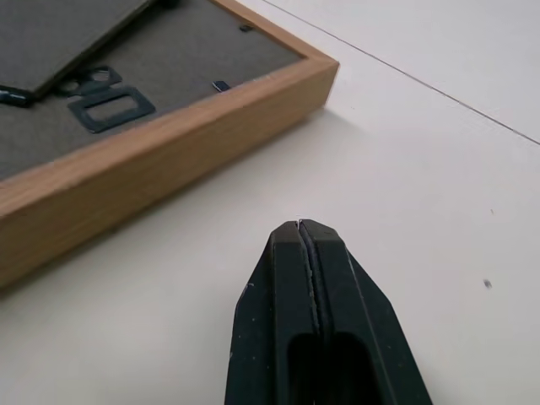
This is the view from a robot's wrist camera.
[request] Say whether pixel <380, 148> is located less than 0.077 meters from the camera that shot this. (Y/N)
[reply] N.
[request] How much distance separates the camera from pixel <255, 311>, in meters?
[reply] Approx. 0.064 meters.
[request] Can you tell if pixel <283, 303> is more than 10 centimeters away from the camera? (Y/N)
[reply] N.
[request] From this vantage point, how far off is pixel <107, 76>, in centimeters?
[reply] Approx. 12.1 centimeters.
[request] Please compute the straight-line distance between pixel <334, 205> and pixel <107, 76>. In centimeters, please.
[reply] Approx. 9.6 centimeters.
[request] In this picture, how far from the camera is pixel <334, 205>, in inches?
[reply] Approx. 5.0 inches.
